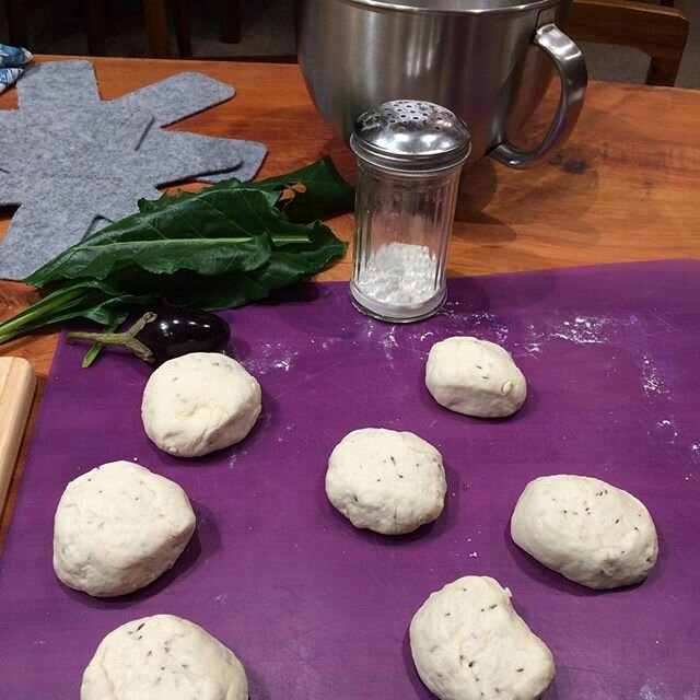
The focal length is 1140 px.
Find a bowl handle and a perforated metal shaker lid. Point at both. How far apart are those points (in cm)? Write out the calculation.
Bowl handle: pixel (567, 100), depth ≈ 77.7 cm
Perforated metal shaker lid: pixel (410, 137), depth ≈ 71.8 cm
Offset in the image plane ≈ 11.5 cm
Depth offset = 77.7 - 71.8 = 5.9 cm
Distance = sqrt(offset in the image plane^2 + depth offset^2) = sqrt(11.5^2 + 5.9^2) = 12.9 cm
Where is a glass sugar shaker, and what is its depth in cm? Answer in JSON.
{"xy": [405, 207], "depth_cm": 77.7}
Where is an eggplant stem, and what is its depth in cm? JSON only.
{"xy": [121, 338], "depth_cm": 73.9}
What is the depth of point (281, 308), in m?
0.80
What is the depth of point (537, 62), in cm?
78.9
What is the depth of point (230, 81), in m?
1.01
